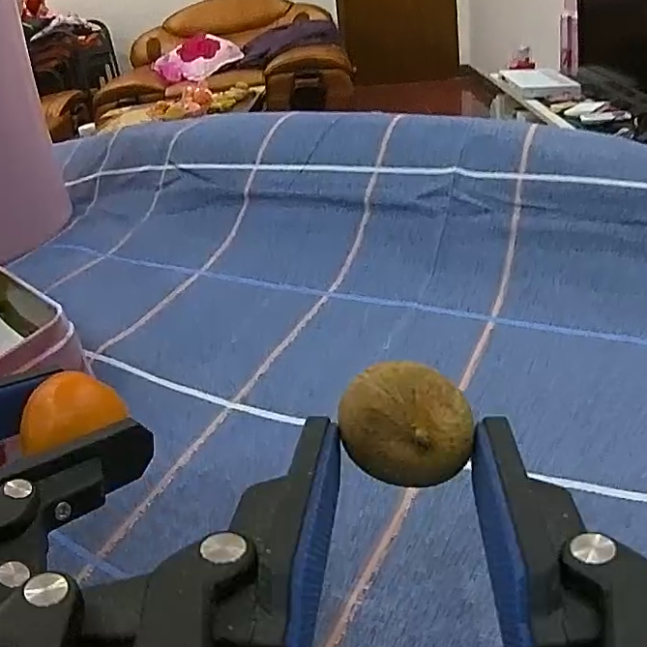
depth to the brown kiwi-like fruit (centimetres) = 11.3
